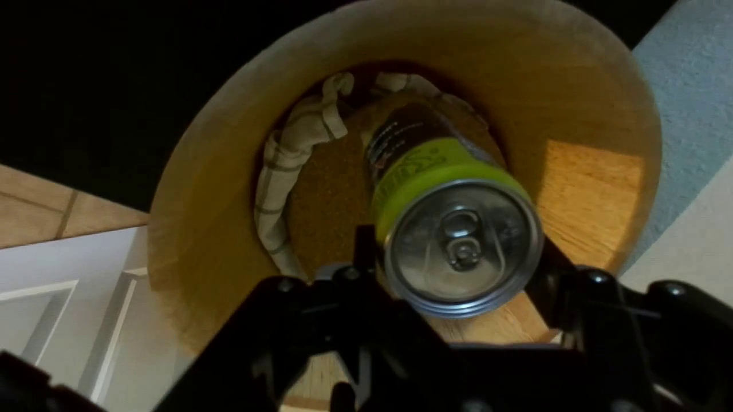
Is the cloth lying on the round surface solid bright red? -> No, it's cream with dark stripes.
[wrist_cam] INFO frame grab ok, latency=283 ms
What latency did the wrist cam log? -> 283 ms
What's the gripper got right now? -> A drink can.
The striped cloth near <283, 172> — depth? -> 310 millimetres
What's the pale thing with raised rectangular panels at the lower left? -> It looks like a white panelled door or cabinet front.
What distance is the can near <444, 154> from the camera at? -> 156 millimetres
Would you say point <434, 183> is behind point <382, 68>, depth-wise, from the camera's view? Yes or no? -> no
